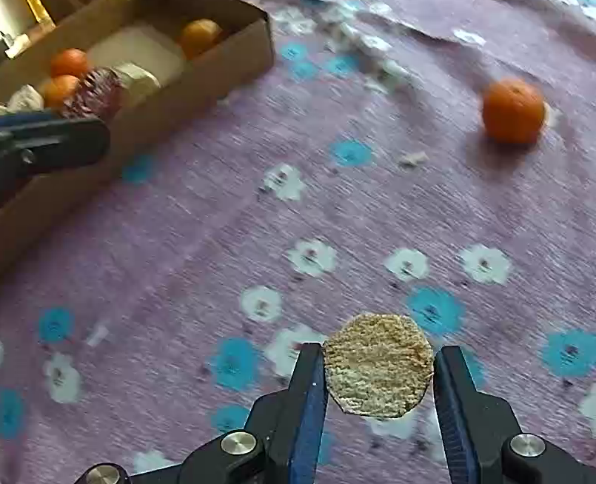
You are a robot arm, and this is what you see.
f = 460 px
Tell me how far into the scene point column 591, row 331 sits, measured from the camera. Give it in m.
0.150 m
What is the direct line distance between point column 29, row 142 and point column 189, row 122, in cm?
14.4 cm
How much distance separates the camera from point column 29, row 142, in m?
0.138 m
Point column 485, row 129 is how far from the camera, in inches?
8.5 in
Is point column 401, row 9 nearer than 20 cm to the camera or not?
no
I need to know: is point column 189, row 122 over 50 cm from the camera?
no
